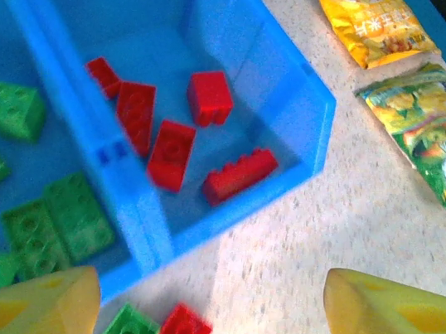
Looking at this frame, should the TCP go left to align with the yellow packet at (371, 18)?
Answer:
no
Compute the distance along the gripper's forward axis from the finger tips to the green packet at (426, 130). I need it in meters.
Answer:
0.261 meters
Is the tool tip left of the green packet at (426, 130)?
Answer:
yes
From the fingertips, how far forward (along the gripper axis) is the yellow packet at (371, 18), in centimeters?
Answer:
37.7 centimeters
